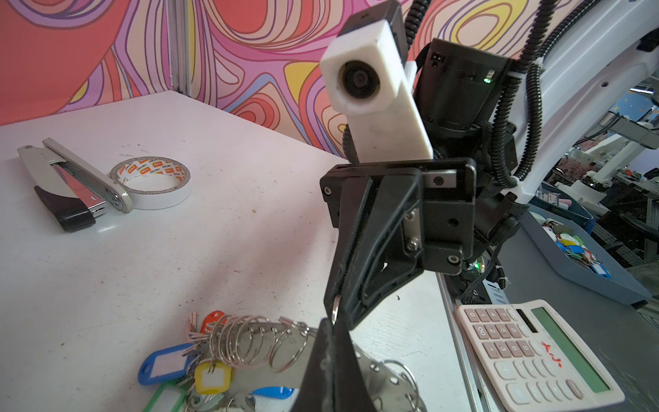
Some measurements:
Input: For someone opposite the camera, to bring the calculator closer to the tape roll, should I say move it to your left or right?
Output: Right.
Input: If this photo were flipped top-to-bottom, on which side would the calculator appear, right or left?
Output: Right.
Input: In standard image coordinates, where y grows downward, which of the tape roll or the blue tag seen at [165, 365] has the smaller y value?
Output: The tape roll.
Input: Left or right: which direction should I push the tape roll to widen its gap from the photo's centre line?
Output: Left.
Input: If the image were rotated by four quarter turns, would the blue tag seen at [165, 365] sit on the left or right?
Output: Left.
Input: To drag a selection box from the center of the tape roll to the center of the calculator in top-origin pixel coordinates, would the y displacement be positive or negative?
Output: Positive.
